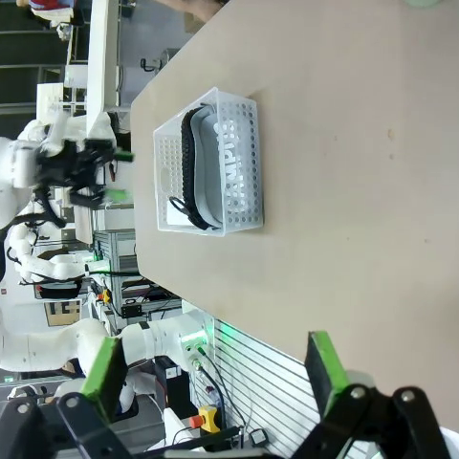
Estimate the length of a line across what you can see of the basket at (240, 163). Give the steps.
Real span ~ 21.3 cm
Edge pixels: (202, 94), (210, 235)
Apparent span = sqrt((210 - 202)**2 + (235 - 94)**2) = 141 px
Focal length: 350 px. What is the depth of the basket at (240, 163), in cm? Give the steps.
Distance = focal length * real span / apparent span = 350 * 21.3 / 141 = 52.9 cm
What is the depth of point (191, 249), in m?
0.76
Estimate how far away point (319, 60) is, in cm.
36.5
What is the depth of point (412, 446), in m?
0.08
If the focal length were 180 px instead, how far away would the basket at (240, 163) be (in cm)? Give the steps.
Distance = focal length * real span / apparent span = 180 * 21.3 / 141 = 27.2 cm
